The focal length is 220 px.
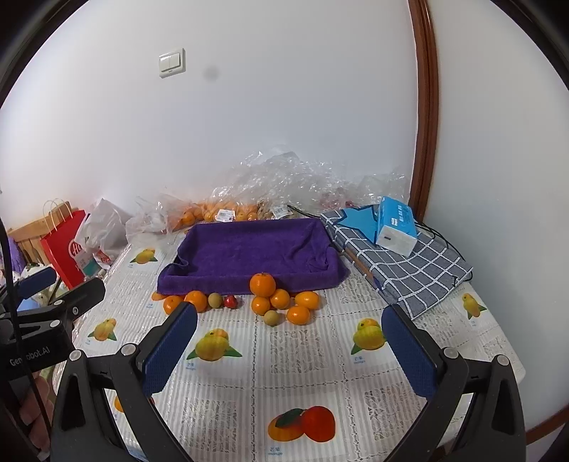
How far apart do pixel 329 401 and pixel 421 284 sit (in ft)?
0.892

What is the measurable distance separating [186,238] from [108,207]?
37.9 centimetres

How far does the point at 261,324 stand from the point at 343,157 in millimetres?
543

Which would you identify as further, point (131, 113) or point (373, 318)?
point (131, 113)

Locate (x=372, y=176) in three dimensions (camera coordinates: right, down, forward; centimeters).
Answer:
(27.4, -21.4, 66.2)

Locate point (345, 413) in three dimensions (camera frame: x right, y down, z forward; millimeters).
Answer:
(71, 215, 205)

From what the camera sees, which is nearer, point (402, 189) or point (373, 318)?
point (373, 318)

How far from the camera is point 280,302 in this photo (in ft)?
1.145

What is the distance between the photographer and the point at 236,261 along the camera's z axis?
0.463 meters

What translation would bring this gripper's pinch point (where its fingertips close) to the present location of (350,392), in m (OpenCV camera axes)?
(0.079, 0.161, 0.099)

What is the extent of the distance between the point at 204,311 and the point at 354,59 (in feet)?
2.489

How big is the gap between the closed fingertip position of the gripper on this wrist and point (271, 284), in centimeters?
21.8

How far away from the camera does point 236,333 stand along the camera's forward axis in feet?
1.048

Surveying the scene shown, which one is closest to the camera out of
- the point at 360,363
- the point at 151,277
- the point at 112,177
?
the point at 360,363

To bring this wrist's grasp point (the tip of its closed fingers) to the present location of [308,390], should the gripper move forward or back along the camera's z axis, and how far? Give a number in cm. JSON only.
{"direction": "forward", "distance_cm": 10.9}

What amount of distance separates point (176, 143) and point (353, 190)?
0.576 meters

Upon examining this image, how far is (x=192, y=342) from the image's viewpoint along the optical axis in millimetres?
298

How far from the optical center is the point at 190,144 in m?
0.583

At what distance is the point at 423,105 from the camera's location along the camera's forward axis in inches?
19.71

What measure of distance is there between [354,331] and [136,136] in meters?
0.820

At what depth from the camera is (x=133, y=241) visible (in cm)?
54.9

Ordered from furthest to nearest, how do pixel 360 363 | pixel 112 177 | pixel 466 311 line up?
pixel 112 177, pixel 466 311, pixel 360 363

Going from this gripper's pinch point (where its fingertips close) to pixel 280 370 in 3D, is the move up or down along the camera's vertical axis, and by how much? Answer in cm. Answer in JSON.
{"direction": "down", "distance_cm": 14.1}

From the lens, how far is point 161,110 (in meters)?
0.509

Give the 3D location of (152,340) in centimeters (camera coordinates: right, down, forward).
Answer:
(-5.5, 4.0, 6.9)

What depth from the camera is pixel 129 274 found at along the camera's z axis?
428mm
